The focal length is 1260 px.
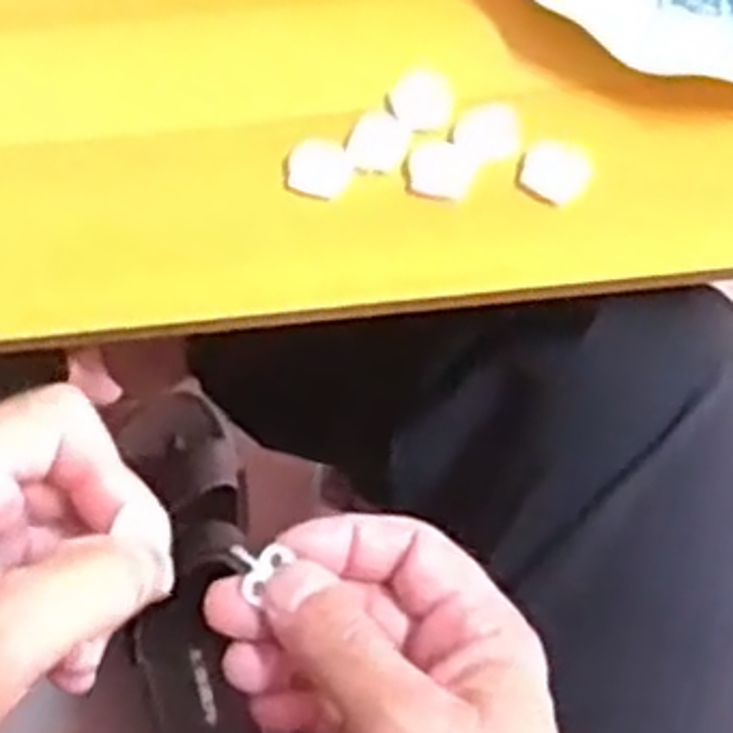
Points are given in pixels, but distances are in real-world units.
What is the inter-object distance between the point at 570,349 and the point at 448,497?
0.077 meters

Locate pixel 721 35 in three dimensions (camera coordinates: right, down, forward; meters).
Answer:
(0.128, -0.120, 0.445)

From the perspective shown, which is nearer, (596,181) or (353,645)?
(353,645)

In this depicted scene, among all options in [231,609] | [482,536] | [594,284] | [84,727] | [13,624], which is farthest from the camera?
[84,727]

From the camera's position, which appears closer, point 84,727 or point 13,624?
point 13,624

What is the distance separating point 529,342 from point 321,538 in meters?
0.143

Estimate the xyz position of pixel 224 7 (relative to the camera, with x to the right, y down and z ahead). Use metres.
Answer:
(-0.054, -0.137, 0.471)

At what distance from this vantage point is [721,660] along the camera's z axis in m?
0.446

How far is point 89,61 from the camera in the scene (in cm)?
46.9

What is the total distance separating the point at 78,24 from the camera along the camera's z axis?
472mm

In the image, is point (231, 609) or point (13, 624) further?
point (231, 609)

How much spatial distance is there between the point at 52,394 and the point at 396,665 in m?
0.124

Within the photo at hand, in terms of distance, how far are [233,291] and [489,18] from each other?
0.139m

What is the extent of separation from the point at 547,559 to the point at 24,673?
0.645 ft

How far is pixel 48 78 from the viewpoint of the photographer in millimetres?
469

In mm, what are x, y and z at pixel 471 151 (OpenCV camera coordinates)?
(38, -77, 445)

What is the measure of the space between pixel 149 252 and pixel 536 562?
0.584 ft

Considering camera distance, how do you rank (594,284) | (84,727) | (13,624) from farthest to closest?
(84,727) > (594,284) > (13,624)

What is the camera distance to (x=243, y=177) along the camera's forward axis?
17.76 inches

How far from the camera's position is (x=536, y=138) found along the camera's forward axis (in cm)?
44.4

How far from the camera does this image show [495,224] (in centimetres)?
44.0

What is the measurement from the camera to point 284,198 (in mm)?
446

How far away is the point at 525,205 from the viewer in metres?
0.441
